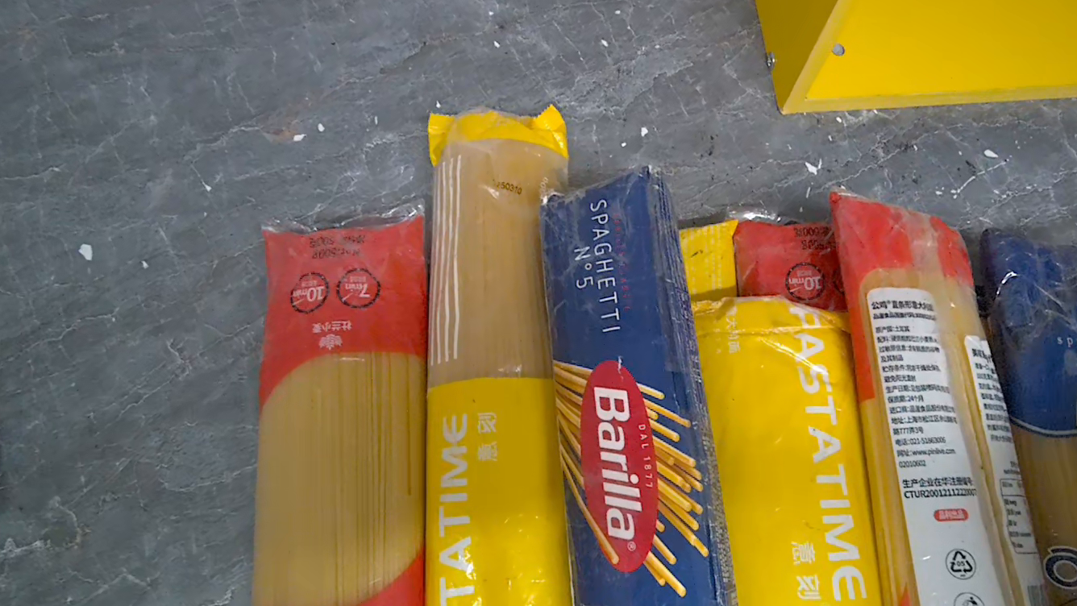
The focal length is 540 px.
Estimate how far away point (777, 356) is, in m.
0.262
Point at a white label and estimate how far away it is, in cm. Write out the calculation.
Location: (958, 593)
Opposite edges: (903, 513), (977, 495)
Apparent span = √((977 − 903)² + (513 − 495)²) = 76 px
Actual span ≈ 3.2 cm
Depth = focal length × actual span ÷ apparent span = 540 × 3.2 ÷ 76 = 22.7 cm
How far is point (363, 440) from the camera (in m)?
0.260
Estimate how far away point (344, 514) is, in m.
0.249
